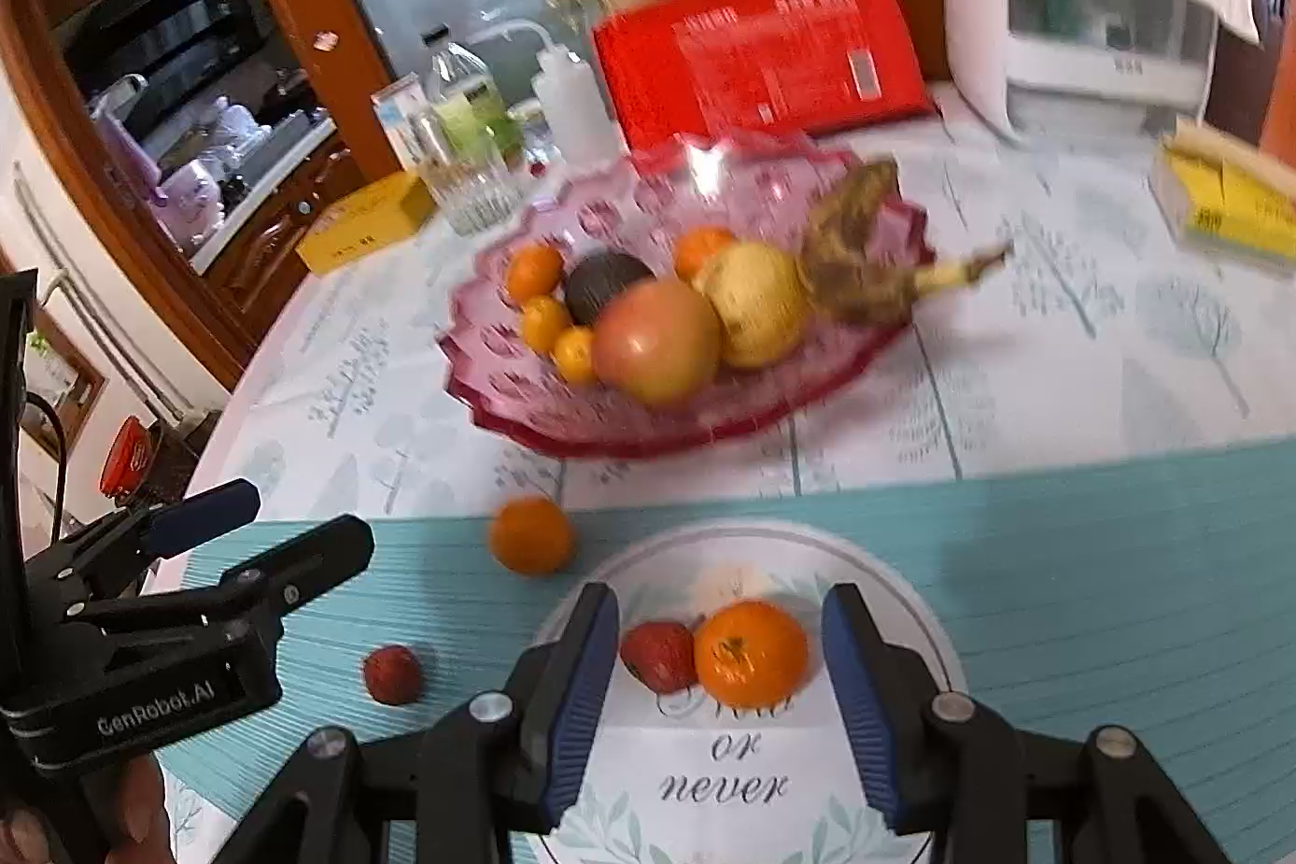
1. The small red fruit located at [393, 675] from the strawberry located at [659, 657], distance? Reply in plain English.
approx 0.14 meters
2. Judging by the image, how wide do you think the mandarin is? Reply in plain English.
About 0.04 meters across.
